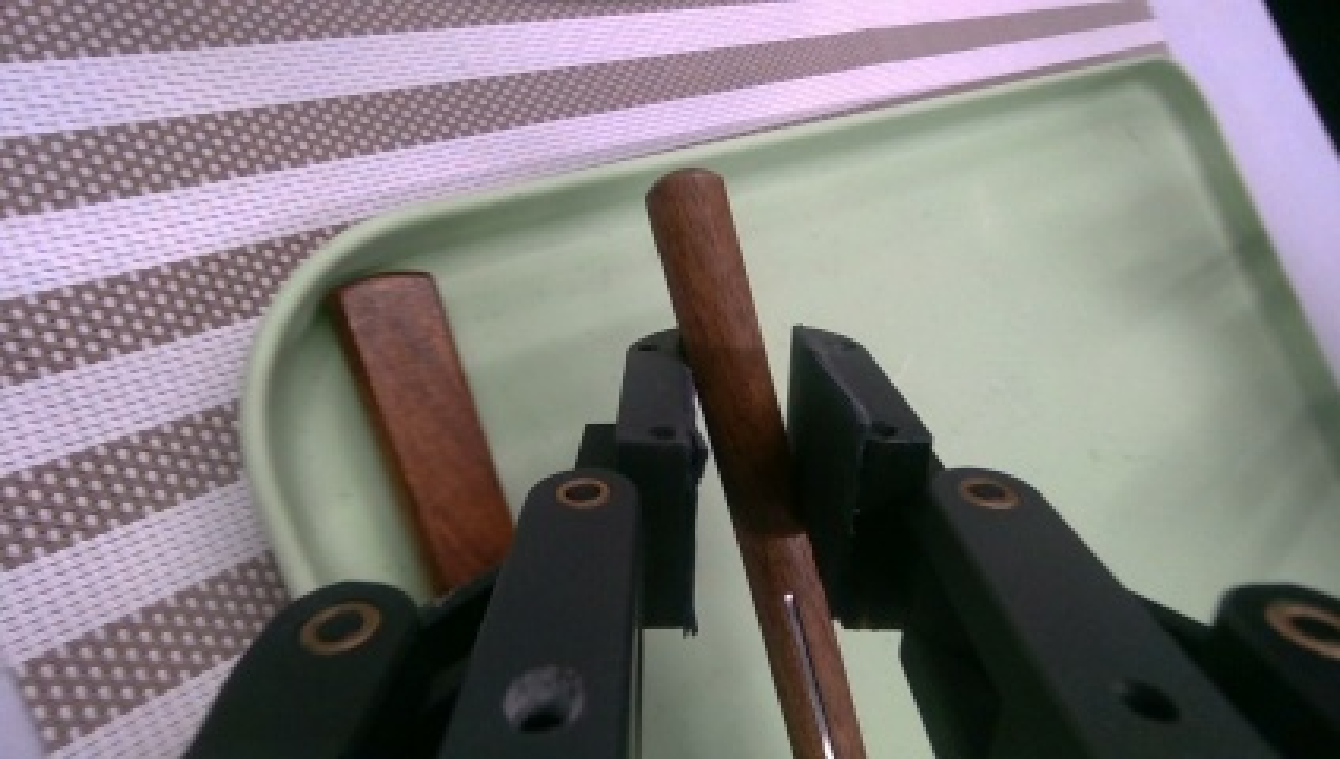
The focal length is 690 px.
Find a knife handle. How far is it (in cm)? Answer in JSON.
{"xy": [409, 393], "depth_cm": 10.3}
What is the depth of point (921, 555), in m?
0.076
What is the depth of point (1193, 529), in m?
0.233
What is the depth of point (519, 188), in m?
0.121
